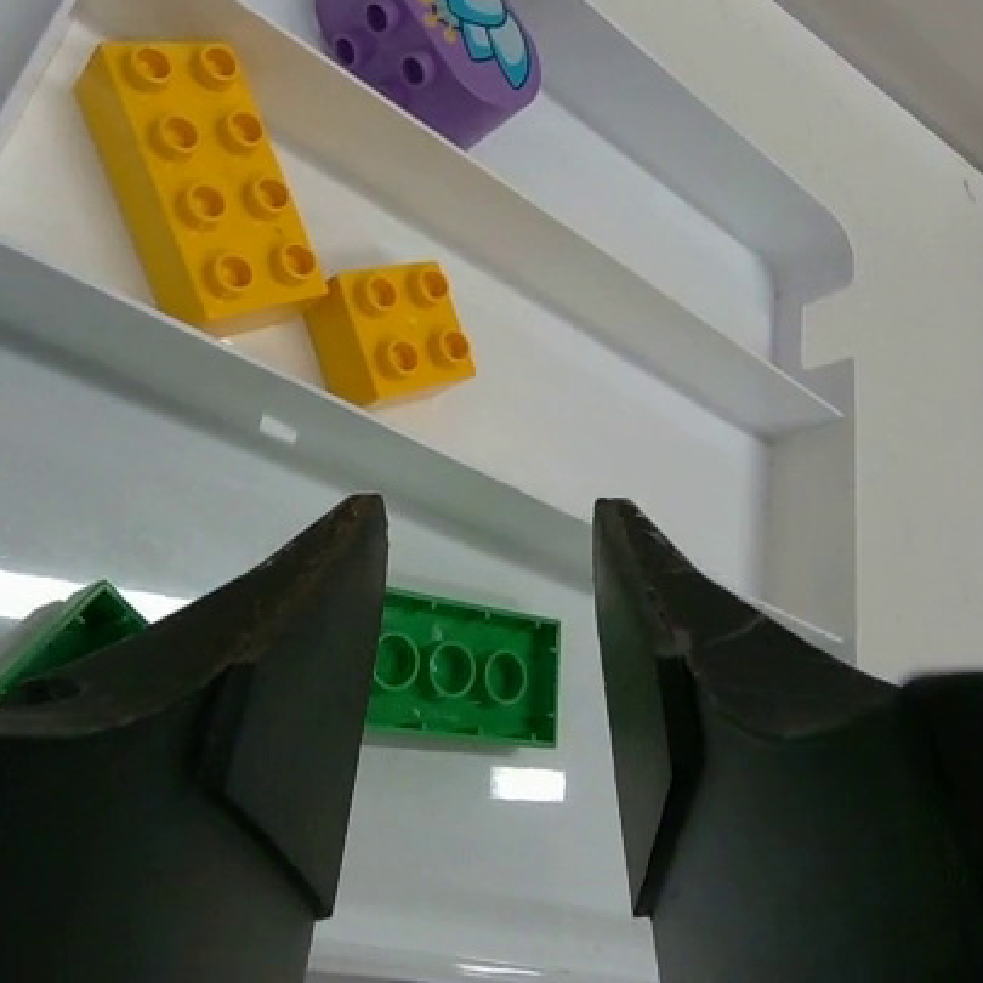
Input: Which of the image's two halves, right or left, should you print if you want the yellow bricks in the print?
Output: left
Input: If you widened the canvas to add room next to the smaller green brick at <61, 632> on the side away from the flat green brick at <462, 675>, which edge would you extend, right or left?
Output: left
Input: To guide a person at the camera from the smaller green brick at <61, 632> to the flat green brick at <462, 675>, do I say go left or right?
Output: right
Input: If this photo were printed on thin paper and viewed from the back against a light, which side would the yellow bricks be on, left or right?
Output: right
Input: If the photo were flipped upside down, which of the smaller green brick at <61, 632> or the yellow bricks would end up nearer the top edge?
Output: the smaller green brick
